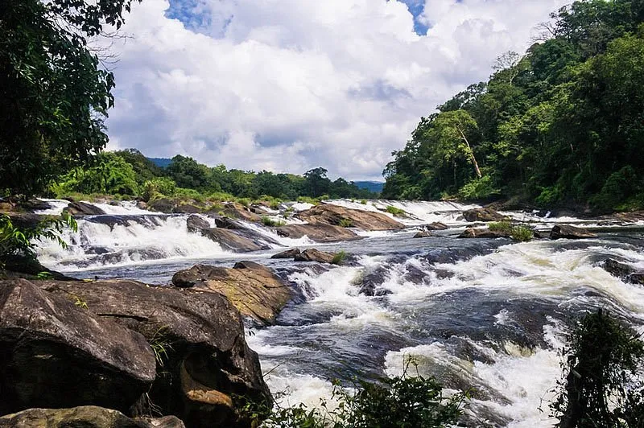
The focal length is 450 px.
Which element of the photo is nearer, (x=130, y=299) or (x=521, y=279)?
(x=130, y=299)

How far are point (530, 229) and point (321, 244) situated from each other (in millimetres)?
10165

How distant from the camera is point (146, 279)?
486 inches

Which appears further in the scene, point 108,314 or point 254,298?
point 254,298

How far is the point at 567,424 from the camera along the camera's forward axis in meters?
3.70

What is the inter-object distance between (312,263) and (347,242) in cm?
951

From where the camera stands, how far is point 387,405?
128 inches

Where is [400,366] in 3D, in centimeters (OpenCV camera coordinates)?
(124, 242, 706)

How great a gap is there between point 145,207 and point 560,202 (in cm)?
3217

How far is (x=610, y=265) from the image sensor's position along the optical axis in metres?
13.3

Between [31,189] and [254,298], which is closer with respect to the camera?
[31,189]

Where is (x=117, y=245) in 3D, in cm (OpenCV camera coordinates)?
(-859, 134, 1877)

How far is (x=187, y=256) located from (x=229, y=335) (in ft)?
50.2

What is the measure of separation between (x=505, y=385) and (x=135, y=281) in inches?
214

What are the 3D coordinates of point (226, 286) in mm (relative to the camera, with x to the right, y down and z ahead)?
(-2099, 1603, 9812)

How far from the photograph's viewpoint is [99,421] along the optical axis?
108 inches

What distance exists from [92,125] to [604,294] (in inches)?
466

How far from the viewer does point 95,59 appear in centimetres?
665

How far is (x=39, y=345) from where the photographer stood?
9.41ft

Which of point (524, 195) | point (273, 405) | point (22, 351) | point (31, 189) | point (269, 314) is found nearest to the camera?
point (22, 351)

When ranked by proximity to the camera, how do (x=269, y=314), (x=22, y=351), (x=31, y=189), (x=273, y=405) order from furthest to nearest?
(x=269, y=314)
(x=31, y=189)
(x=273, y=405)
(x=22, y=351)

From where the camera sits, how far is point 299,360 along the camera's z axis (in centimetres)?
710

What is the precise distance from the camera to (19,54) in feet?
17.5
